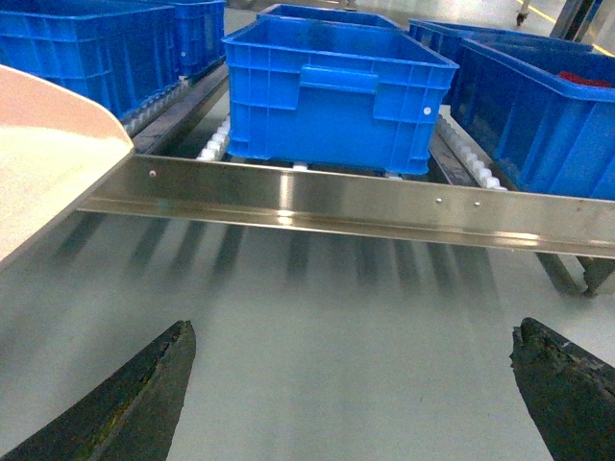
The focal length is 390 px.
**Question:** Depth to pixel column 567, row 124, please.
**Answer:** Approximately 525 millimeters

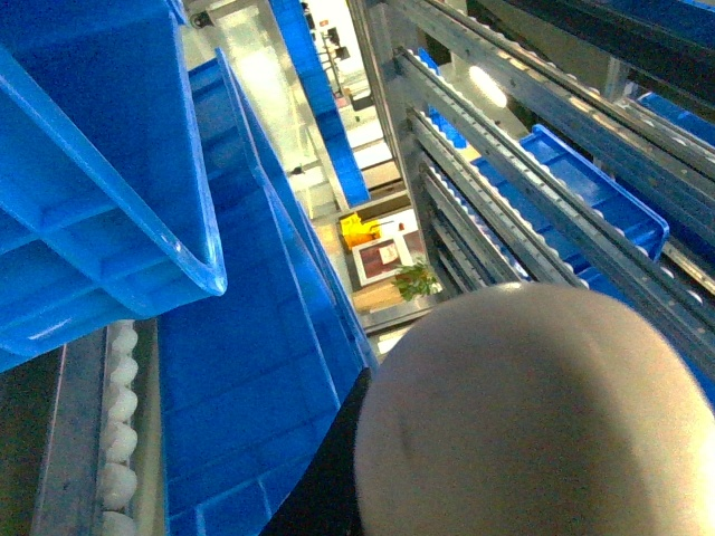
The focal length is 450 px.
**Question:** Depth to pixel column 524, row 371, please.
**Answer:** Approximately 70 millimeters

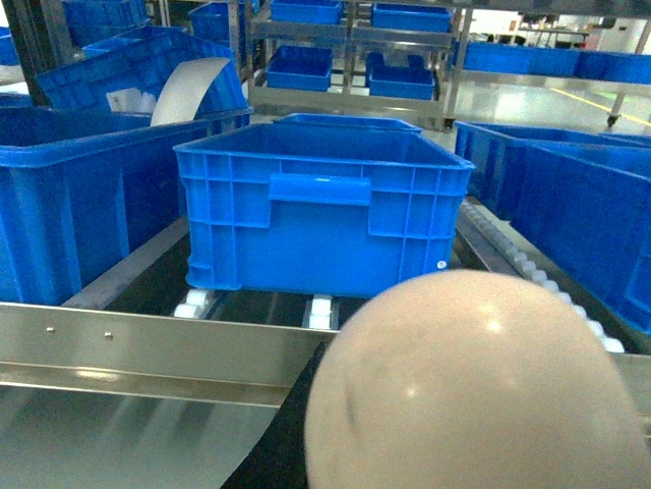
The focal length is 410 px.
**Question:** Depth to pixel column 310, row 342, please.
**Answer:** Approximately 388 millimeters

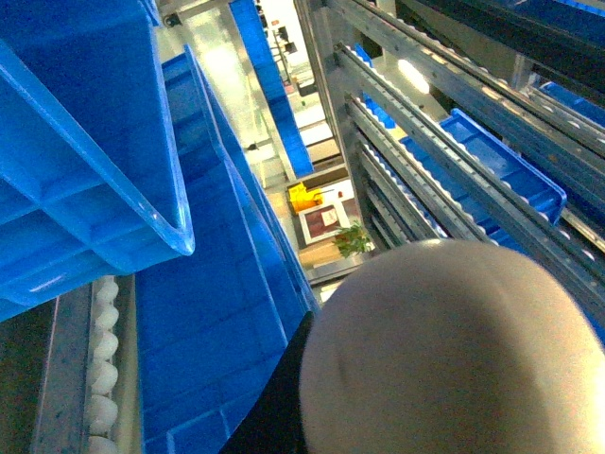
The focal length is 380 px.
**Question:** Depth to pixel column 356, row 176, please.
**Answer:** Approximately 1353 millimeters

